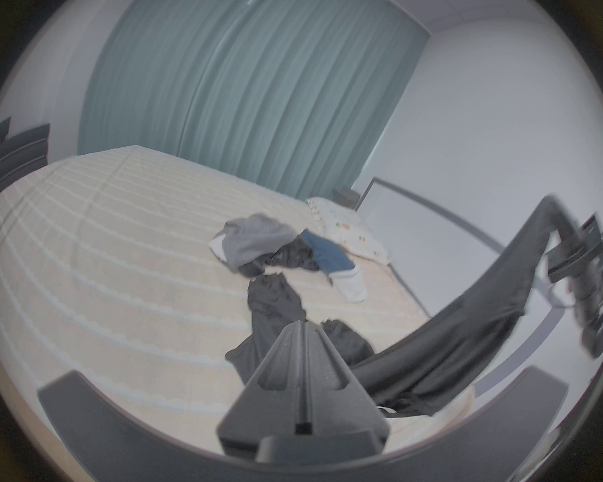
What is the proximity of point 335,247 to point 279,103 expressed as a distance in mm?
1344

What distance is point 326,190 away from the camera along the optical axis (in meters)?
1.701

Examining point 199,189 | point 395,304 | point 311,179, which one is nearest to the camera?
point 395,304

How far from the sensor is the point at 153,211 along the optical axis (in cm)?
41.7

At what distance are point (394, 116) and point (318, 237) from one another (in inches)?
63.49

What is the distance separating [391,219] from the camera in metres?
0.999

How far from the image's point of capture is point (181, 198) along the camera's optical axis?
555mm

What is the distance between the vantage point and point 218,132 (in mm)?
1166

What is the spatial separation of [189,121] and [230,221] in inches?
52.44

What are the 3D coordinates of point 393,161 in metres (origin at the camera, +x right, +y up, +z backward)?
(0.743, 0.644, -1.144)

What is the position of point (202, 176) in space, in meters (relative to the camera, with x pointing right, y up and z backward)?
(-0.589, 0.386, -0.851)

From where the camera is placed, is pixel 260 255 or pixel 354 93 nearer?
pixel 260 255

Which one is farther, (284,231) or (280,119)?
(280,119)

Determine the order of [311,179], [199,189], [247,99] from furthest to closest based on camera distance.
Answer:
[311,179]
[247,99]
[199,189]

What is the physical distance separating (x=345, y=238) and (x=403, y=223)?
0.415m

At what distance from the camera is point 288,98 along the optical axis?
3.654 feet

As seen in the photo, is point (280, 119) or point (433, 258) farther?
point (280, 119)

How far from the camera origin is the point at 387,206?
106.1cm

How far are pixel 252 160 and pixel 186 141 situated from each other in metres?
0.637

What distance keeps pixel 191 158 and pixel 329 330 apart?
1681 millimetres

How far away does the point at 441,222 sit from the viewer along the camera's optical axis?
671mm

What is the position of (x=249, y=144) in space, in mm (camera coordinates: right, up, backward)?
(-451, 838, -1276)

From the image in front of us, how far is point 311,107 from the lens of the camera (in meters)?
1.176
